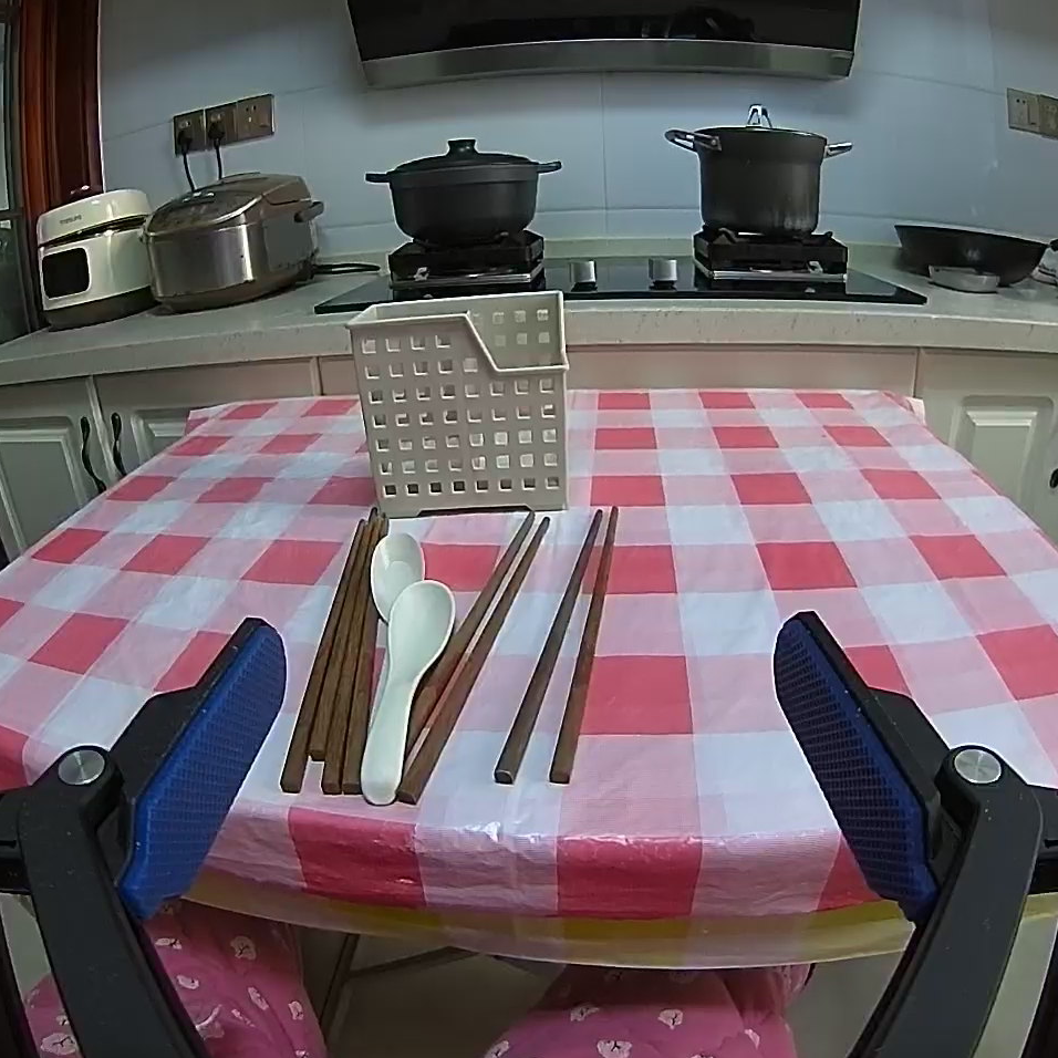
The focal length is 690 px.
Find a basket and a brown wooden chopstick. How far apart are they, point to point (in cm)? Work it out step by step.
Basket: pixel (462, 382), depth ~ 46.1 cm
Brown wooden chopstick: pixel (555, 642), depth ~ 35.2 cm
Difference in the image plane ~ 15.9 cm
Depth difference = 46.1 - 35.2 = 10.9 cm
Total distance = sqrt(difference in the image plane**2 + depth difference**2) = sqrt(15.9**2 + 10.9**2) = 19.3 cm
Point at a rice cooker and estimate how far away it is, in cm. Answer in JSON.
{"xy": [93, 237], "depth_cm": 100.6}
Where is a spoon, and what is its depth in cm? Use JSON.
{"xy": [425, 607], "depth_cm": 36.4}
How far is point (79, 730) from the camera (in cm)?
28.0
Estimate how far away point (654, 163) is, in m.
1.222
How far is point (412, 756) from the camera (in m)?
0.275
